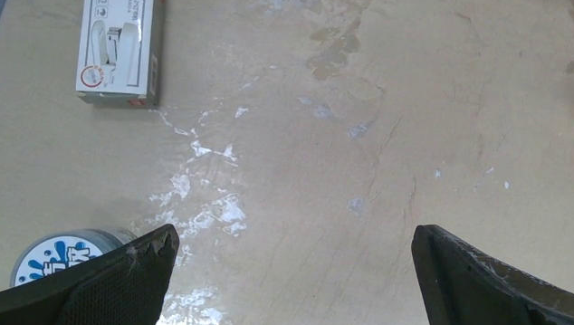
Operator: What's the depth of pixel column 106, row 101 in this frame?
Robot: 13 in
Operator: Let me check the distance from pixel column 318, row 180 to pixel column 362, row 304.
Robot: 5 in
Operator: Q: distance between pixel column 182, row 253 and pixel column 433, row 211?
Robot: 9 in
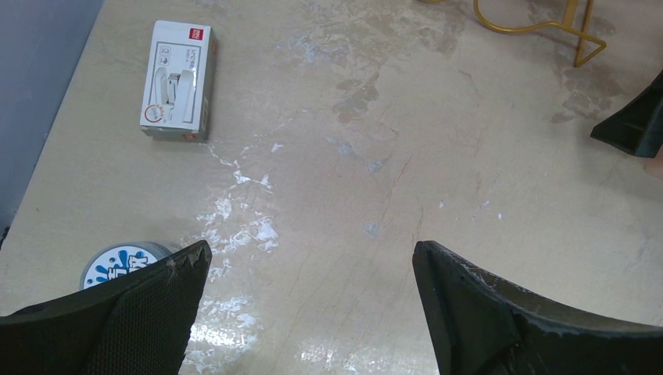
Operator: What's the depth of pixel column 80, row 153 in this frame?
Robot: 13 in
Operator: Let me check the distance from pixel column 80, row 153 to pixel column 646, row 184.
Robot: 26 in
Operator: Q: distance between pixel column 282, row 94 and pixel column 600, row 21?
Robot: 17 in
